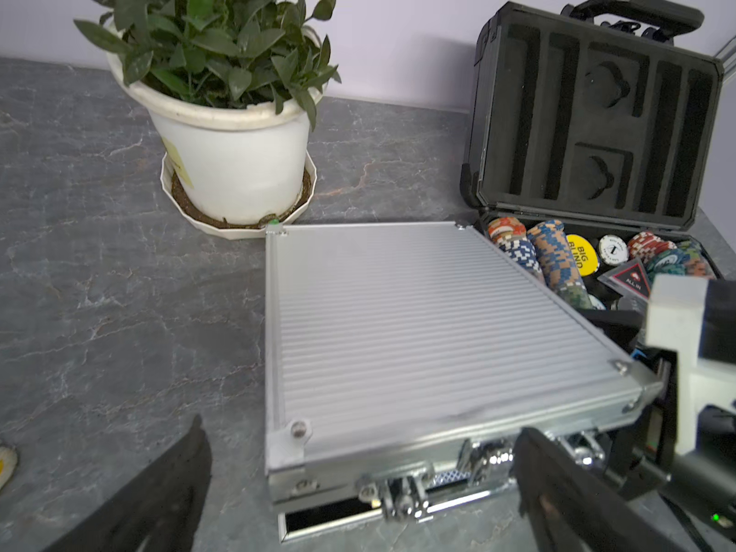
Give the depth of point (x=428, y=472) relative to the camera. Measure in mm.
Roughly 135 mm.
Point (x=207, y=175) or point (x=545, y=364), farther from camera?
Looks like point (x=207, y=175).
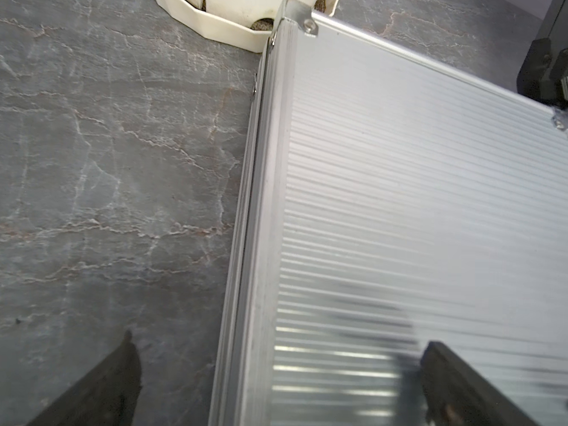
Give the depth of point (x=447, y=184) relative to the camera. Measure in mm.
Roughly 136 mm.
Point (x=369, y=185) or point (x=287, y=393), farther from camera?
Looks like point (x=369, y=185).
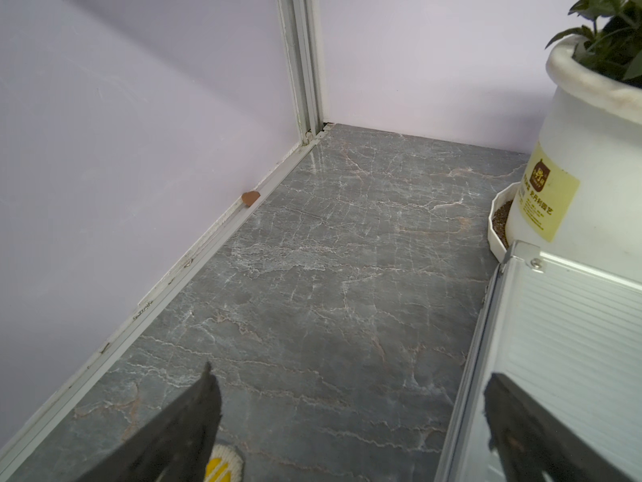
Give the depth of point (x=389, y=456) relative to the camera. Measure in mm.
Roughly 154 mm.
Point (x=76, y=115) or point (x=422, y=139), farther from camera?
Looks like point (x=422, y=139).
